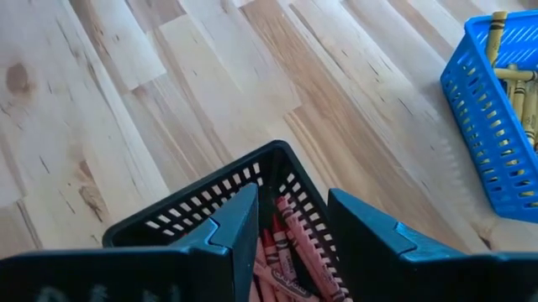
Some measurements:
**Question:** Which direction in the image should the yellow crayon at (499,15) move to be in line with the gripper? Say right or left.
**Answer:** Left

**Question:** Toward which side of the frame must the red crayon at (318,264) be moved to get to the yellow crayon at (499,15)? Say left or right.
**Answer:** Right

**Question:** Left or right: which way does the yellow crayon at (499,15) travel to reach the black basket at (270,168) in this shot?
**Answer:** Left

